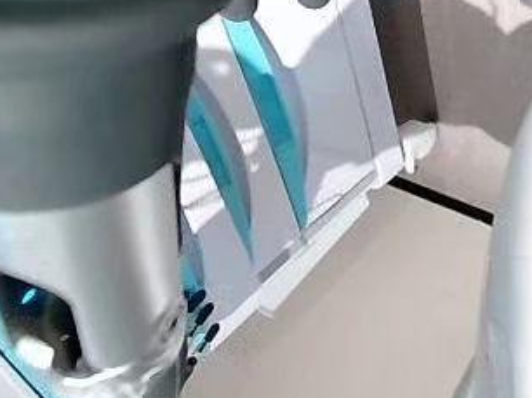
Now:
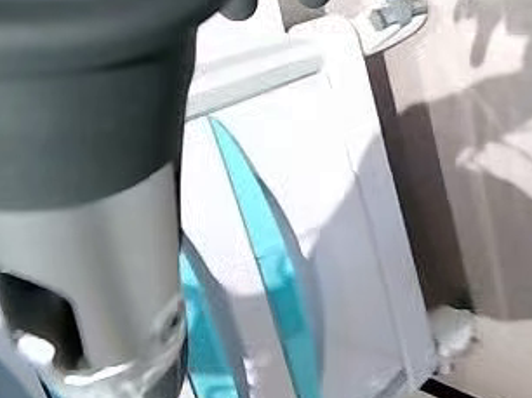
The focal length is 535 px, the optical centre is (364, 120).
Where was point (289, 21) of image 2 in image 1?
out of view
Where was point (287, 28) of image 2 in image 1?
out of view
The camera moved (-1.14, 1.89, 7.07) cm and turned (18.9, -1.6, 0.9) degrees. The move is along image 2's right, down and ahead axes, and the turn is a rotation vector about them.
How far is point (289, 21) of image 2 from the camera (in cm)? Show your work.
In image 1: out of view, so can't triangulate
Depth by eye ≈ 79.4 cm
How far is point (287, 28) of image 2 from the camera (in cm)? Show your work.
In image 1: out of view, so can't triangulate
Depth by eye ≈ 77.9 cm
